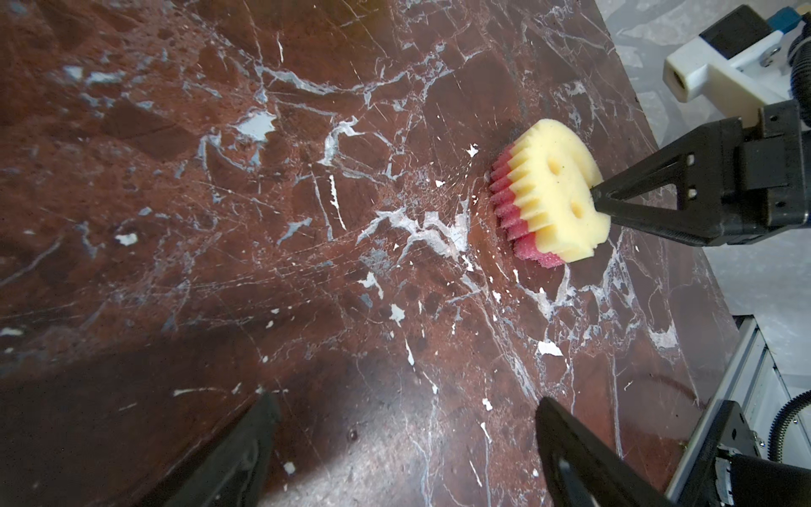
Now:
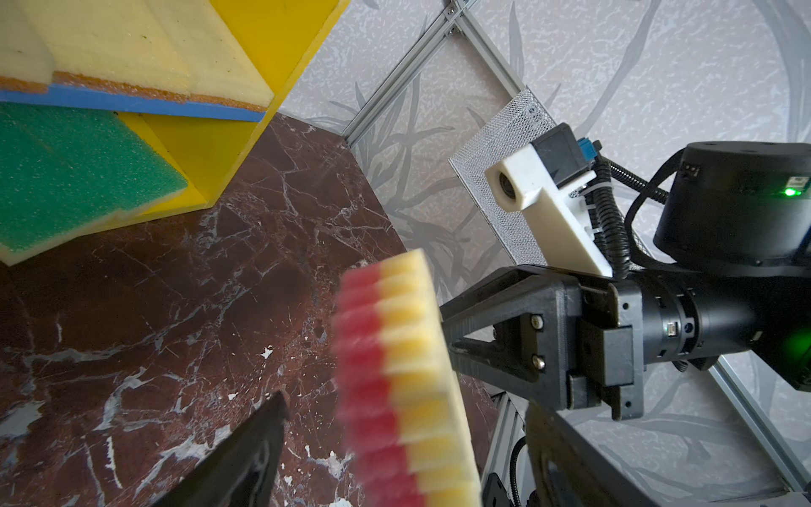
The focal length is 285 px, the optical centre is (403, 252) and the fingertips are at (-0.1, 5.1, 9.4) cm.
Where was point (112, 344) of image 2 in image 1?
[325, 81]
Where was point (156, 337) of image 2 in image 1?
[364, 90]
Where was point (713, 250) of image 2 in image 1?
out of view
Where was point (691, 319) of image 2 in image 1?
out of view
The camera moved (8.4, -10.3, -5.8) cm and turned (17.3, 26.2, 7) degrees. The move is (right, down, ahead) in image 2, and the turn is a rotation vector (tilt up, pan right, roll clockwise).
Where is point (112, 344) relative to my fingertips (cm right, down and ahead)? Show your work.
Same point in image 1: (325, 81)
Lens distortion: small, but non-square pixels can throw off triangulation
Depth ≈ 21.8 cm
Right of the camera ≈ -22.4 cm
Down from the camera ≈ 6.6 cm
Offset = (right, down, depth) - fingertips = (-22.4, 6.6, 21.8) - (-0.1, 5.1, 9.4) = (-22.3, 1.5, 12.4) cm
Between the fingers? no
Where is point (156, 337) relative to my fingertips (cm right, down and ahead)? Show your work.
Same point in image 1: (364, 90)
Lens distortion: small, but non-square pixels can throw off triangulation
Depth ≈ 23.9 cm
Right of the camera ≈ -20.9 cm
Down from the camera ≈ 6.7 cm
Offset = (right, down, depth) - fingertips = (-20.9, 6.7, 23.9) - (-0.1, 5.1, 9.4) = (-20.8, 1.6, 14.5) cm
Between the fingers? no
